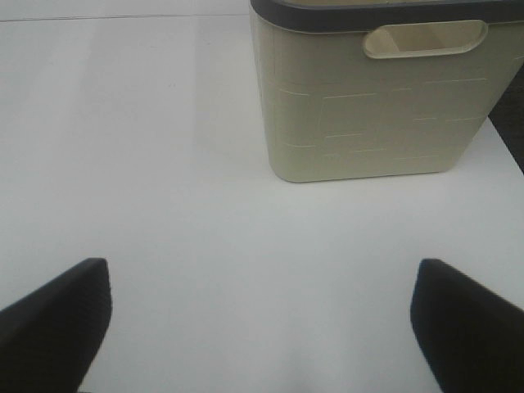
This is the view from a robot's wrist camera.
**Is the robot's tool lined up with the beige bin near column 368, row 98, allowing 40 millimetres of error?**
nope

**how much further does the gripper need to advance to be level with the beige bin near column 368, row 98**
0.251 metres from the fingertips.

